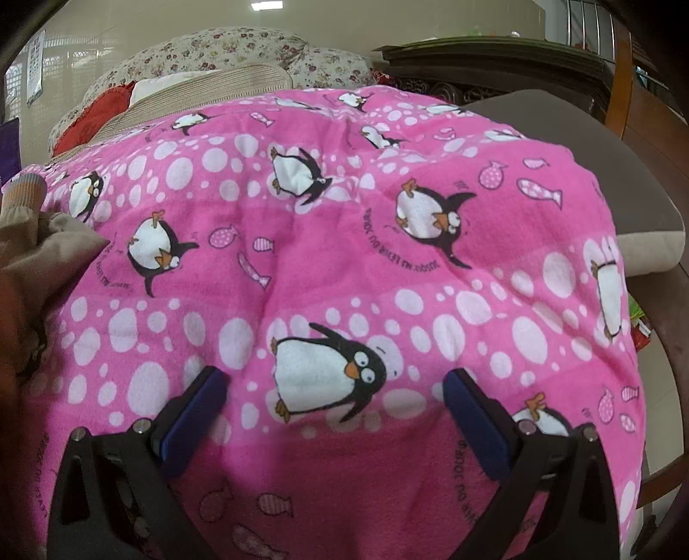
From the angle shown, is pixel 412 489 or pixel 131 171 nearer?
pixel 412 489

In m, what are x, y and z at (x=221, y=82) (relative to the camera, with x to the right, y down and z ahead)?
(-0.268, -0.513, 0.443)

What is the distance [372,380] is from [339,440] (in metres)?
0.029

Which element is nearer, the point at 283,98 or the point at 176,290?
the point at 176,290

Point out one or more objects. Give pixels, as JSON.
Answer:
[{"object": "dark wooden cabinet", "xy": [495, 60]}, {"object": "brown seat", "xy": [625, 163]}]

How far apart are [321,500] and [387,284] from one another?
0.104 metres

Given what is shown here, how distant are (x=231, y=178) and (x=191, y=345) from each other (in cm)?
10.5

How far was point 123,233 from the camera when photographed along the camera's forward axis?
12.8cm

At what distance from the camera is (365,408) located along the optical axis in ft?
0.321

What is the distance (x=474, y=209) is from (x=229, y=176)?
0.144 m

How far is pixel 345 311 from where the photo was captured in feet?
0.417

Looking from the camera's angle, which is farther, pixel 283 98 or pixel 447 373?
pixel 283 98

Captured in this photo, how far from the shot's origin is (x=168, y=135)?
155mm

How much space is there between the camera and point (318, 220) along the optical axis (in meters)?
0.162

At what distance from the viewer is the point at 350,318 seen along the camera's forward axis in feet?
0.406

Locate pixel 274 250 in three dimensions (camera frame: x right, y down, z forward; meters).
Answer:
(-0.033, -0.025, 0.149)

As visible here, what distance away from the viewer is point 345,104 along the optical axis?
0.916 feet

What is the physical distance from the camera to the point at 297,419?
0.315 feet
